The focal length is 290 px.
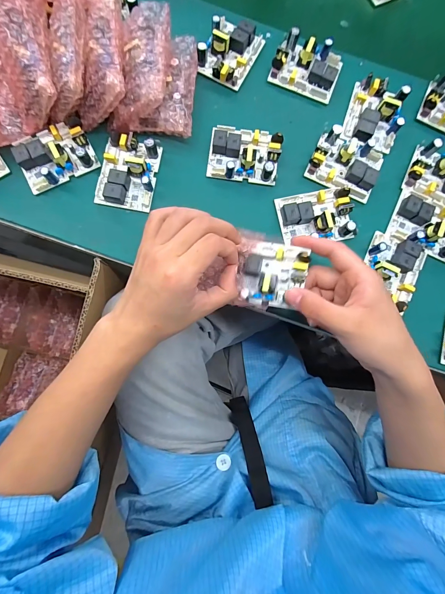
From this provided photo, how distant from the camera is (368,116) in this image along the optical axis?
0.343 m

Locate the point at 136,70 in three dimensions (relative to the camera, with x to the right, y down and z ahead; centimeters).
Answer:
(-8.7, -22.7, 29.2)

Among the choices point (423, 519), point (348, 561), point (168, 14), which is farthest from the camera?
point (168, 14)

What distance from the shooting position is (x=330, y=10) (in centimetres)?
41.1

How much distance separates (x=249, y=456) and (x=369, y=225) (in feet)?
1.092

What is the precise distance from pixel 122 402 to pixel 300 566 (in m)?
0.258

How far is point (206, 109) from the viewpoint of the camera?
1.140 feet

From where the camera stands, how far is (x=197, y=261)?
0.767ft

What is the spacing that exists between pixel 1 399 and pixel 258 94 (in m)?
0.612

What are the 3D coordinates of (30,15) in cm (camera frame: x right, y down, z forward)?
(-18.3, -26.7, 27.6)

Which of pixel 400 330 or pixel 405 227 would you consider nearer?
pixel 400 330

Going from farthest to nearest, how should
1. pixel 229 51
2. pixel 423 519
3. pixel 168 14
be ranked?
pixel 229 51 → pixel 168 14 → pixel 423 519

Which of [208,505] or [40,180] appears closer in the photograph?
[40,180]

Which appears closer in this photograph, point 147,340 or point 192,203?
point 147,340

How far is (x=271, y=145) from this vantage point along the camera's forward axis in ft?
1.103

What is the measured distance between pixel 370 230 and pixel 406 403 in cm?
18.9

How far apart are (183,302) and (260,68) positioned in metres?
0.322

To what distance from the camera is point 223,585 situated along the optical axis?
0.236m

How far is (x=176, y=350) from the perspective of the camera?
34.0 centimetres

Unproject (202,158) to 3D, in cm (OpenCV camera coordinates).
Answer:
(-2.4, -16.2, 34.0)

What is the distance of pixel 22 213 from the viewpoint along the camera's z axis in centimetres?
32.9

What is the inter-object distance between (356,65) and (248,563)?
0.566 meters

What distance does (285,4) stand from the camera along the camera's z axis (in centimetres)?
40.9
